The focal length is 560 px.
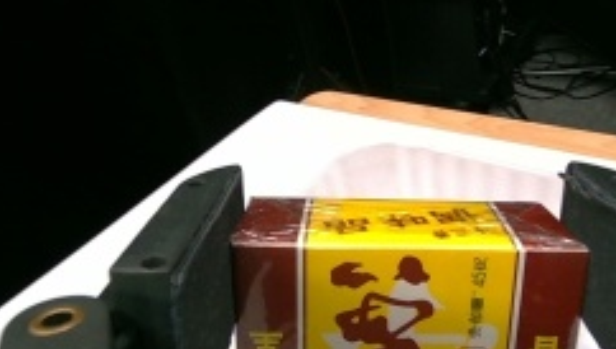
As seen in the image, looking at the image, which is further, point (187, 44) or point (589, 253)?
point (187, 44)

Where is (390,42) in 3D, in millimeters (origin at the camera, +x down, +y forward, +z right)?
(-410, 1689, 257)

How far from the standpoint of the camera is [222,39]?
1215 mm

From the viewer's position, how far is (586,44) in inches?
69.23

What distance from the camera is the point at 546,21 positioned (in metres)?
1.90

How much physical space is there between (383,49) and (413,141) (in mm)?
1244

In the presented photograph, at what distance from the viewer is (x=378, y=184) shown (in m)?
0.33

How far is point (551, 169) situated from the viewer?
0.39 meters

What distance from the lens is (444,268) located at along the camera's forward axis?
0.289 feet

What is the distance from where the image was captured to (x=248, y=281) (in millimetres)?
92

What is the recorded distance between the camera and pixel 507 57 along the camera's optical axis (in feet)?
5.93

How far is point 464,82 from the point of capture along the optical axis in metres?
1.68

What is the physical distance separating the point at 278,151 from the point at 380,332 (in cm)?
40.5

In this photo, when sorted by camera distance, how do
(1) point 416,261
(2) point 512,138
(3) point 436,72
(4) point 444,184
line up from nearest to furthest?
(1) point 416,261, (4) point 444,184, (2) point 512,138, (3) point 436,72

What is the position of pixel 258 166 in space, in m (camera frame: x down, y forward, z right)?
(-0.007, 0.479, -0.041)

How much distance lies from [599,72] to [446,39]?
1.928 ft

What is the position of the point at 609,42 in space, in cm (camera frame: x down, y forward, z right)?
(-41.9, 165.8, 95.3)

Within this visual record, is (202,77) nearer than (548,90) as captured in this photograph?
Yes

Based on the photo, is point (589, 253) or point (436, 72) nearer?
point (589, 253)

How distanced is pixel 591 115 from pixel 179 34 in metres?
1.22

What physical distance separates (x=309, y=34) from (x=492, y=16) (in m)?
0.68

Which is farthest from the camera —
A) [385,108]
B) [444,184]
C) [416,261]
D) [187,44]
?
[187,44]
